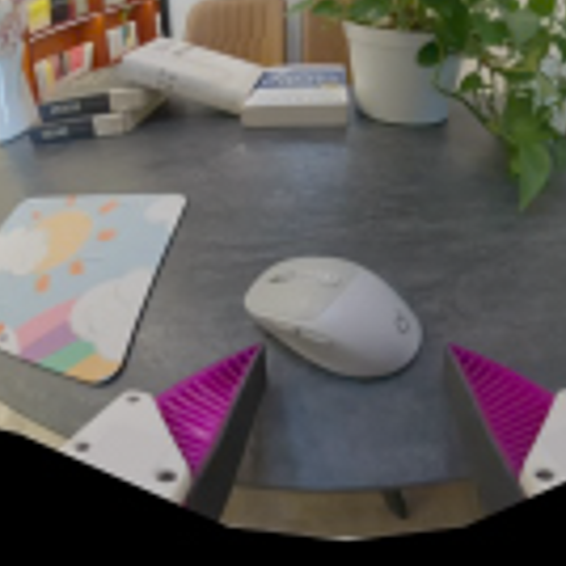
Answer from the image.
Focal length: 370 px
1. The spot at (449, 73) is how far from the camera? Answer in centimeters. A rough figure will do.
Estimated at 37 centimeters.
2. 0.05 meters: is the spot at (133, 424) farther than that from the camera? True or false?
True
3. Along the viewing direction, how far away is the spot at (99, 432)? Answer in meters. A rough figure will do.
The spot at (99, 432) sits about 0.09 meters away.
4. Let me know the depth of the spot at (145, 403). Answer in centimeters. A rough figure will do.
Its depth is about 11 centimeters.
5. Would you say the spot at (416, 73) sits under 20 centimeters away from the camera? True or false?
False
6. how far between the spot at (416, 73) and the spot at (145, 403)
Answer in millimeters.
Roughly 432 millimeters.
